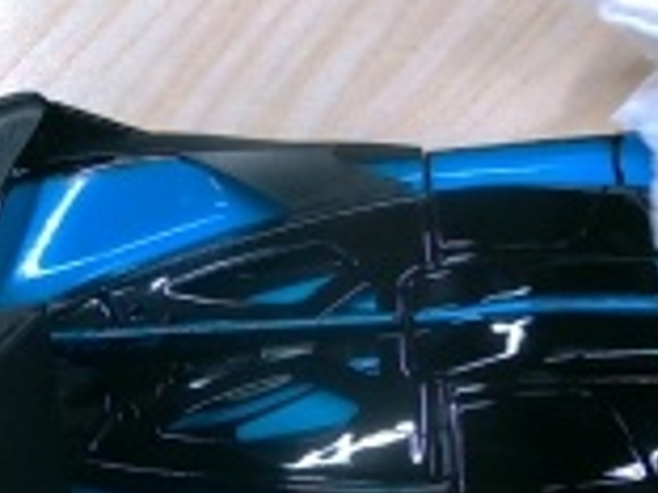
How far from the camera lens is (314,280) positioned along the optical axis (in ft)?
0.333

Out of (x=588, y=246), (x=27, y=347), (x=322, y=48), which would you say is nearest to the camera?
(x=27, y=347)

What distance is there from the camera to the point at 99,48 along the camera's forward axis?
0.544 feet

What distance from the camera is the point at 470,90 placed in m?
0.156

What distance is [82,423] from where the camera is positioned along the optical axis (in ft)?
0.303

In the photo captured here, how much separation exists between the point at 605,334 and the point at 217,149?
5.2cm

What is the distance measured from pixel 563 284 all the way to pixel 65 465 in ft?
0.173

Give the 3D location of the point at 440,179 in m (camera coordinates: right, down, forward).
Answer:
(0.014, -0.008, 0.112)

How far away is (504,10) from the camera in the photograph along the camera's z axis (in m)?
0.166

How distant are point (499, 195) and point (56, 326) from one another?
0.171 feet

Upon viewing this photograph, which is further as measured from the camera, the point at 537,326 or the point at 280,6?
the point at 280,6

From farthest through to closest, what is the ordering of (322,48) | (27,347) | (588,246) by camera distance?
(322,48)
(588,246)
(27,347)

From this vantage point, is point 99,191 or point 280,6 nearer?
point 99,191

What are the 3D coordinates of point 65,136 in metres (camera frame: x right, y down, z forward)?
(-0.032, -0.013, 0.114)

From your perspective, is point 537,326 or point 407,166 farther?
point 407,166

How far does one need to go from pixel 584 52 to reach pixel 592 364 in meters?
0.084

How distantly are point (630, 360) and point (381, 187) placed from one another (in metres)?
0.036

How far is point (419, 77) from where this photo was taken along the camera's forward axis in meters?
0.158

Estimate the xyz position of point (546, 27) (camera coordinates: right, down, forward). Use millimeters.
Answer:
(39, -39, 163)

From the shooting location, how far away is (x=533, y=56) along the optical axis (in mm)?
159

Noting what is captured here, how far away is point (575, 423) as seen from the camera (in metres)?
0.091

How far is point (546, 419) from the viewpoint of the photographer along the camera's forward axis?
3.57 inches
